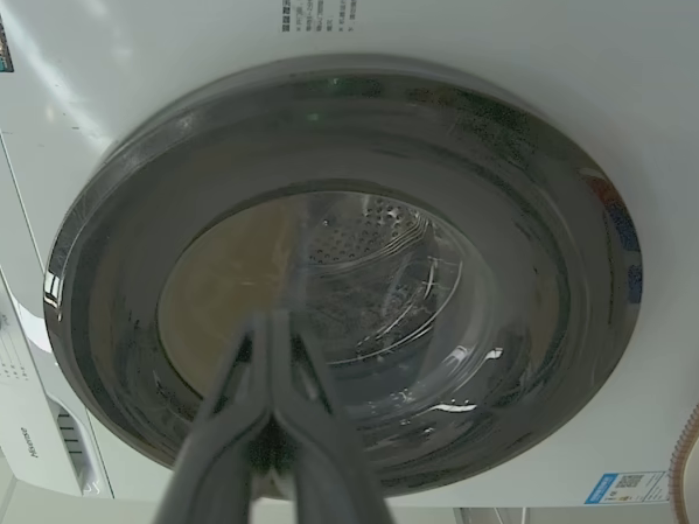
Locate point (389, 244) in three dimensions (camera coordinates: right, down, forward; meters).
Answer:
(0.033, -0.016, 0.514)

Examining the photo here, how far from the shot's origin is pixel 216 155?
1.204 ft

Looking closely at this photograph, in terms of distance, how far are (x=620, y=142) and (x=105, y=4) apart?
14.25 inches

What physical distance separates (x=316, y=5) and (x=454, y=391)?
0.39 meters

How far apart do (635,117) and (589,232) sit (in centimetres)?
8.5

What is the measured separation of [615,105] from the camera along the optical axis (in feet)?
1.40

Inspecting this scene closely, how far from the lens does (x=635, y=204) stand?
1.567 ft

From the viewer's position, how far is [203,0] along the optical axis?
0.35 meters

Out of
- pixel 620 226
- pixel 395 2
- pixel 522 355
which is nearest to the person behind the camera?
pixel 395 2

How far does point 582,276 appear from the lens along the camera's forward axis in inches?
18.08

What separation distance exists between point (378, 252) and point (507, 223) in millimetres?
122

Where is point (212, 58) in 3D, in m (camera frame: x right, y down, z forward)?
(-0.089, -0.132, 0.372)

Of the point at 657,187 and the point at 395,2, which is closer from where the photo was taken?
the point at 395,2

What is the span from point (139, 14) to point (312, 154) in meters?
0.14

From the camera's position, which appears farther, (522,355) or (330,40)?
(522,355)

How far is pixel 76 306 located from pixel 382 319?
0.935ft

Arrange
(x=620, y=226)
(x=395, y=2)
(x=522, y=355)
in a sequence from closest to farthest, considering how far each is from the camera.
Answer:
(x=395, y=2) → (x=620, y=226) → (x=522, y=355)

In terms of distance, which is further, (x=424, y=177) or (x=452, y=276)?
(x=452, y=276)

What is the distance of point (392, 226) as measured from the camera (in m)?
0.50

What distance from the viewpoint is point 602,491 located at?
2.379ft

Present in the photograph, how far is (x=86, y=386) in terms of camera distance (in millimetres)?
483

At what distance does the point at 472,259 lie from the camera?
20.05 inches

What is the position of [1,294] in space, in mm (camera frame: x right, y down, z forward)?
(-310, 28, 474)
